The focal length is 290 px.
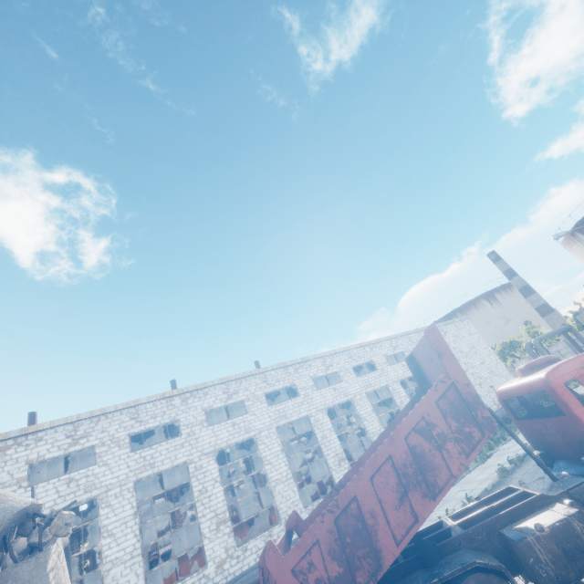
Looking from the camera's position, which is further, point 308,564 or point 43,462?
point 43,462

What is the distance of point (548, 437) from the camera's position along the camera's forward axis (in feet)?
24.7

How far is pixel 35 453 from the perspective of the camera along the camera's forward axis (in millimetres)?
15359

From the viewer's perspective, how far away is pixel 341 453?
21.6m

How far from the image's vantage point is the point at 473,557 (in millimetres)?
5793

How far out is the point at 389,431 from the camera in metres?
9.35

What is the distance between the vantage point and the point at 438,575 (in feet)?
18.7

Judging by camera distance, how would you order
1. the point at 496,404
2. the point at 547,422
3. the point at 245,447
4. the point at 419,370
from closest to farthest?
the point at 547,422, the point at 419,370, the point at 496,404, the point at 245,447

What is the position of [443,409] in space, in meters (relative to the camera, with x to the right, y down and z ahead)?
(3.49, 2.71, 6.75)

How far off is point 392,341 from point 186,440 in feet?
71.9

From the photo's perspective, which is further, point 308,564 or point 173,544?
point 173,544

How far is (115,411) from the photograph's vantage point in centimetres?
1783

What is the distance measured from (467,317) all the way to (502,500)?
122 feet

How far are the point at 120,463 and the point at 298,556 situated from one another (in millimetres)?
14927

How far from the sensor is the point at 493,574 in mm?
5547

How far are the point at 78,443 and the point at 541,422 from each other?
68.8 feet

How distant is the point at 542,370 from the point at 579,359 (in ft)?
2.58

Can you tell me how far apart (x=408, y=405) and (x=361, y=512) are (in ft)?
13.9

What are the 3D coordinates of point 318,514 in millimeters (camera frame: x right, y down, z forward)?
(777, 6634, 8719)

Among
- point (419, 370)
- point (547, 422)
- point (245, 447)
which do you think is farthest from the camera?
point (245, 447)

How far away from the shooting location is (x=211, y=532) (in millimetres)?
16141

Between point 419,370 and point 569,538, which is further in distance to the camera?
point 419,370

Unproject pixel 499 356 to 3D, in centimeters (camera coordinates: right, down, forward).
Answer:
(3917, 1214, 5509)
